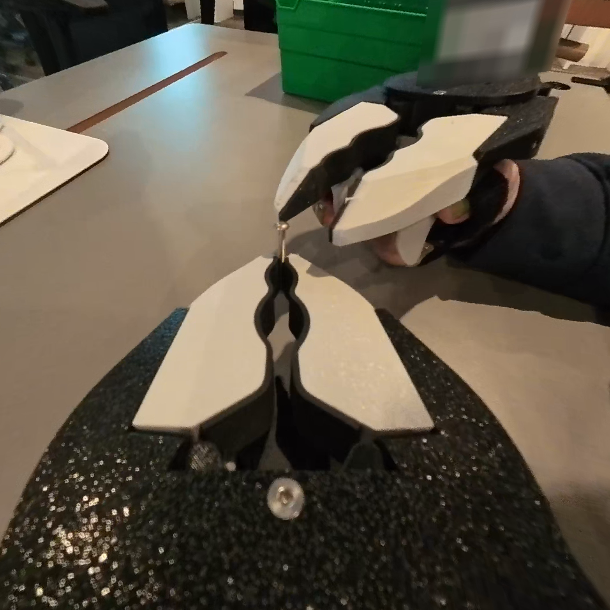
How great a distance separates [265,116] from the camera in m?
0.37

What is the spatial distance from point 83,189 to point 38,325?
145mm

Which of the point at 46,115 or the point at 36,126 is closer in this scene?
the point at 36,126

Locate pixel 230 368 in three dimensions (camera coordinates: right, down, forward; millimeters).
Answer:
(-19, 15, 77)

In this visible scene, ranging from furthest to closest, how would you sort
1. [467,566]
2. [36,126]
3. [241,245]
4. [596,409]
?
[36,126]
[241,245]
[596,409]
[467,566]

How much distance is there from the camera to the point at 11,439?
0.14 metres

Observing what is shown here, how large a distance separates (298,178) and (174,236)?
0.15m

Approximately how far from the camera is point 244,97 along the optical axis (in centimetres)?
39.6

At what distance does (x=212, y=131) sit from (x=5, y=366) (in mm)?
296

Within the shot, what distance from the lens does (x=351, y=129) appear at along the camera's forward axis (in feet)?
0.45

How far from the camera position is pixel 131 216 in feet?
0.79

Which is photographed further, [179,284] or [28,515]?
[179,284]

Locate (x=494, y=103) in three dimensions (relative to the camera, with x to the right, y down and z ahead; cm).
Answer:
(8.2, -9.0, 13.8)

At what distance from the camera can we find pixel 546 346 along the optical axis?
20.3 cm

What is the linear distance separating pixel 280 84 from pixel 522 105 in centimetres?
39.8

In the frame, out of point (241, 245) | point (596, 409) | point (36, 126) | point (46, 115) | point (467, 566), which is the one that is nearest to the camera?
point (467, 566)

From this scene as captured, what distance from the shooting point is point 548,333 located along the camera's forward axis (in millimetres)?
209

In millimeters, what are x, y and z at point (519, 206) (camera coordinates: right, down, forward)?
(130, -62, 199)

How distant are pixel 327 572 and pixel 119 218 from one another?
27.1 centimetres

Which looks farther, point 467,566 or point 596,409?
point 596,409

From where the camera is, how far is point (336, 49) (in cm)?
34.2

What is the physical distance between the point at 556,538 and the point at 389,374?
0.118 feet

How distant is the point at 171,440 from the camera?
2.45 inches
